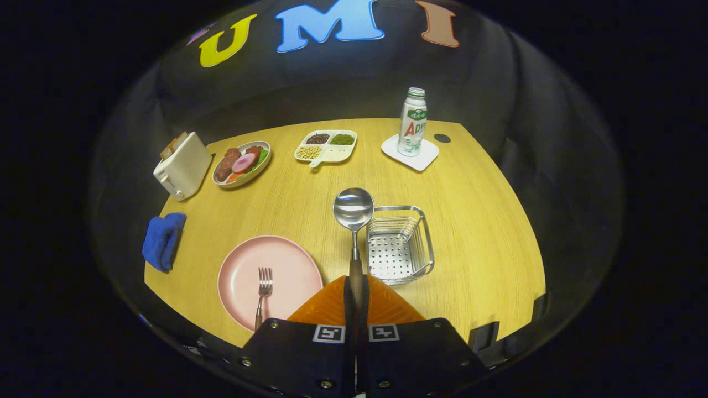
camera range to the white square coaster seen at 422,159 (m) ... 0.42
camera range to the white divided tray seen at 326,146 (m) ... 0.45
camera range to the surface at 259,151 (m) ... 0.45
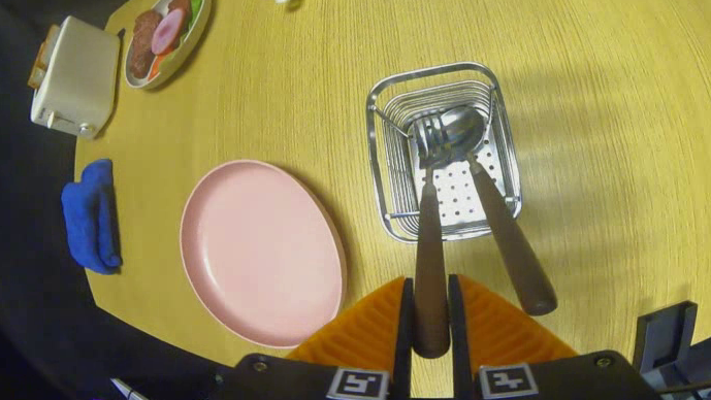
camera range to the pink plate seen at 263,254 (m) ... 0.31
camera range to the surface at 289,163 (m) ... 0.31
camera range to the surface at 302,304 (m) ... 0.29
